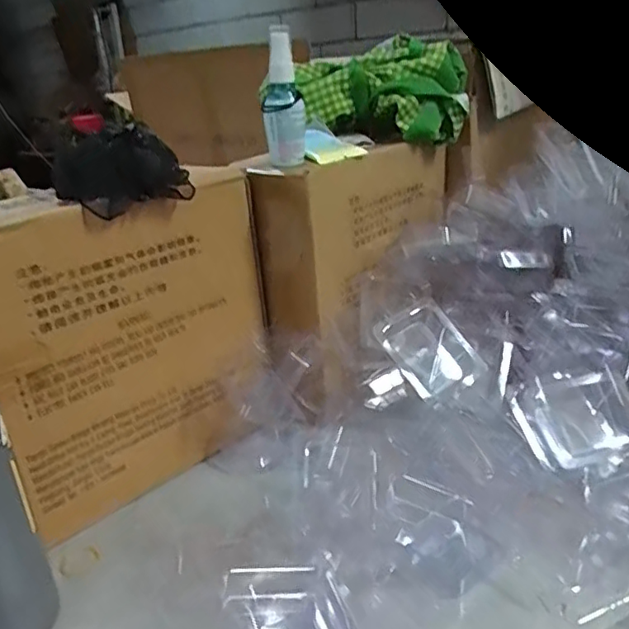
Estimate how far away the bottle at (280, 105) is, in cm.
55.7
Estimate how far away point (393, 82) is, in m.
0.65
